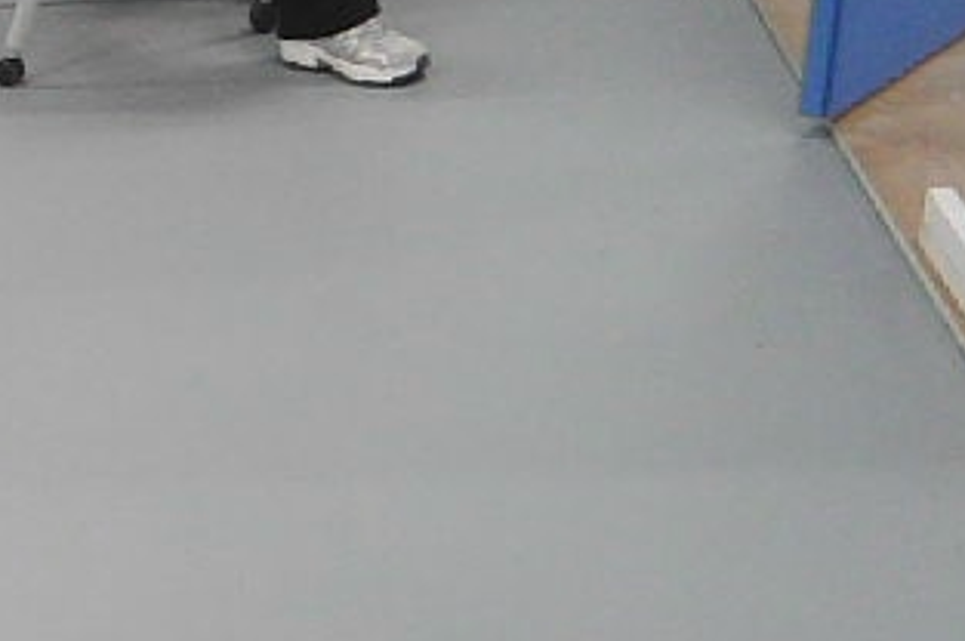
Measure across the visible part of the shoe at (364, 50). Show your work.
Physical size ≈ 26.3 cm
Opposite edges: (282, 50), (427, 50)
Size in pixels = 427 − 282 = 145 px
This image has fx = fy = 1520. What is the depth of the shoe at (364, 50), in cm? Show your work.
Distance = focal length × physical size ÷ size in pixels = 1520 × 26.3 ÷ 145 = 275.7 cm
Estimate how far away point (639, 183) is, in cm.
221.2
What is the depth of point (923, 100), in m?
2.320
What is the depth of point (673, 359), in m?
1.812
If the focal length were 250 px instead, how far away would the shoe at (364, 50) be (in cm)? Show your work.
Distance = focal length × physical size ÷ size in pixels = 250 × 26.3 ÷ 145 = 45.3 cm
